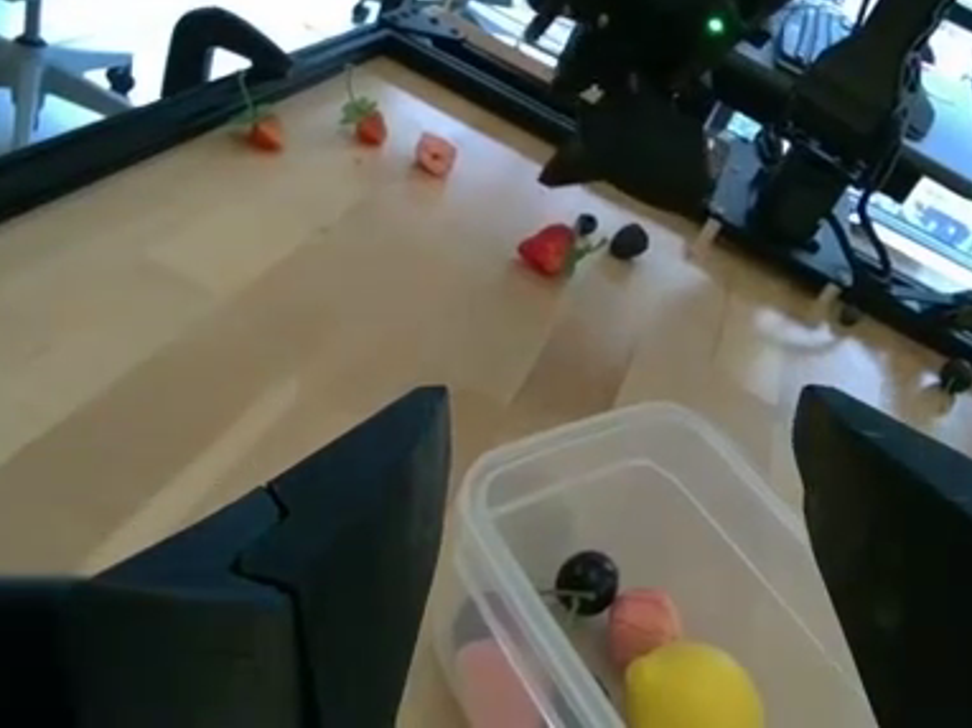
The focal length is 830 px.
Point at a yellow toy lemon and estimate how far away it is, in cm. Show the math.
Position in the image: (688, 686)
Edges: (627, 684), (751, 684)
Size in the image = 751 - 627 = 124 px
Real size: about 4.4 cm
Depth = focal length * real size / size in the image = 830 * 4.4 / 124 = 29.5 cm
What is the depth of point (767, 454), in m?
0.48
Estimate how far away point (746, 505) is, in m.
0.32
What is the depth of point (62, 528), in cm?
28.3
